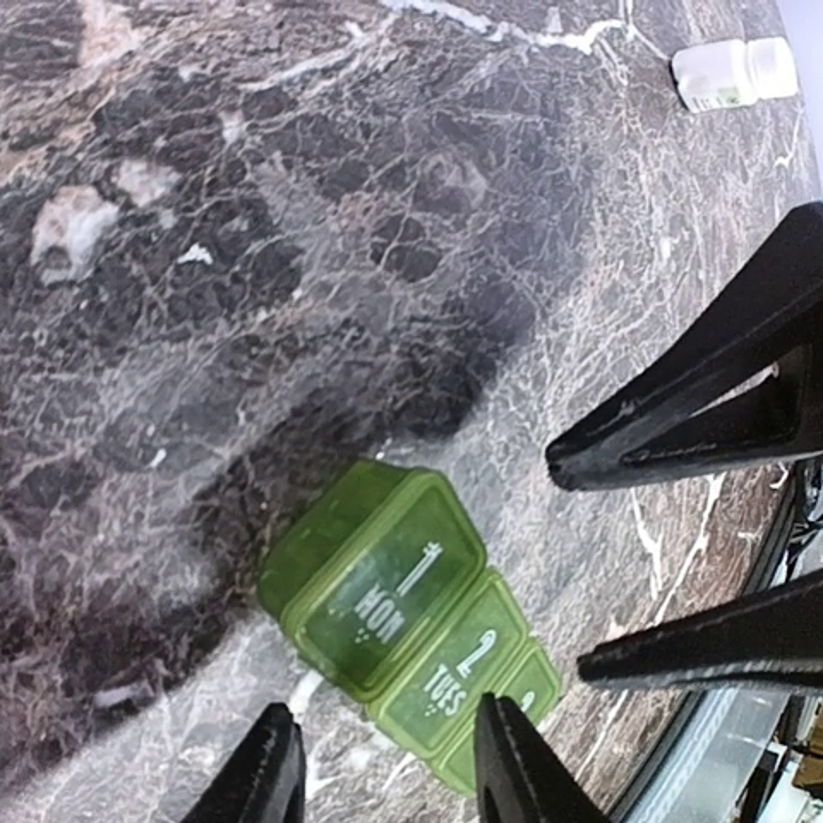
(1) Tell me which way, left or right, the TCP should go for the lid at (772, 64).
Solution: Right.
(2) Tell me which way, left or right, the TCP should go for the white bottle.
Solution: Right.
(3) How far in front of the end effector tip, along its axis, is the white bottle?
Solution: ~16.1 centimetres.
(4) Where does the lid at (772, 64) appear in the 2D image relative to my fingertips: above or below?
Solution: Above.
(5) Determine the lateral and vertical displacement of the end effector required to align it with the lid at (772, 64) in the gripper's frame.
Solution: 15.4 centimetres right, 14.6 centimetres up.
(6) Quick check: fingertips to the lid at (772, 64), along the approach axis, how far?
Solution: ~14.9 centimetres.
